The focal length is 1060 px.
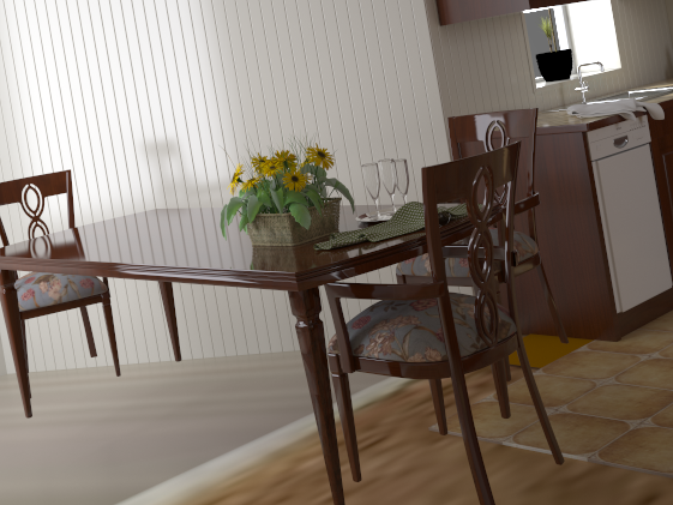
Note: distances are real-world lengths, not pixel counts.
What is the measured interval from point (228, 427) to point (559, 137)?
63.2 inches

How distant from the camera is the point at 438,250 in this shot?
7.64 feet

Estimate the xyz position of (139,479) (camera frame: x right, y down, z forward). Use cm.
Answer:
(-62, 71, 345)

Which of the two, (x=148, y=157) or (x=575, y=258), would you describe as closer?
(x=575, y=258)

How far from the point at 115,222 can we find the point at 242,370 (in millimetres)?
1049

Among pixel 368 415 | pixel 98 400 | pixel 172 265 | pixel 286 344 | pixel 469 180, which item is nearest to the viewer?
pixel 469 180

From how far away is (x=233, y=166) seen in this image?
4558 millimetres

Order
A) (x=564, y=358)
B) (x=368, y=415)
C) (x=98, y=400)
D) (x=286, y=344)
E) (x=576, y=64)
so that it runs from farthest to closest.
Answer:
1. (x=576, y=64)
2. (x=286, y=344)
3. (x=98, y=400)
4. (x=564, y=358)
5. (x=368, y=415)

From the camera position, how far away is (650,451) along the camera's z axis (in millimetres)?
3092

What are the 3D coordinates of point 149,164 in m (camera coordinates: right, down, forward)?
(-0.83, -0.38, 4.64)

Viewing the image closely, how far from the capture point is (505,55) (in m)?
4.61

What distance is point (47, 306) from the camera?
3.76 metres

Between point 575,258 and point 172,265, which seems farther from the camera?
point 575,258

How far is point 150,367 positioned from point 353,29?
173cm

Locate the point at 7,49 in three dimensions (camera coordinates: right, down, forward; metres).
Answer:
(-1.50, -0.91, 4.68)

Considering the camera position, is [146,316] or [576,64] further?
[576,64]

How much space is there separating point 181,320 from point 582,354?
1.73 metres

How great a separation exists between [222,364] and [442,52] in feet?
5.29

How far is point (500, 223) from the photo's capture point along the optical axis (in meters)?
3.15

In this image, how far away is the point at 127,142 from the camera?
464 centimetres

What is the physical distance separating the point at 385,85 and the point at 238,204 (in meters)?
1.82

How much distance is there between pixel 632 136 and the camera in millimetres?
4184

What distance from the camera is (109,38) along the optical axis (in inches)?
180
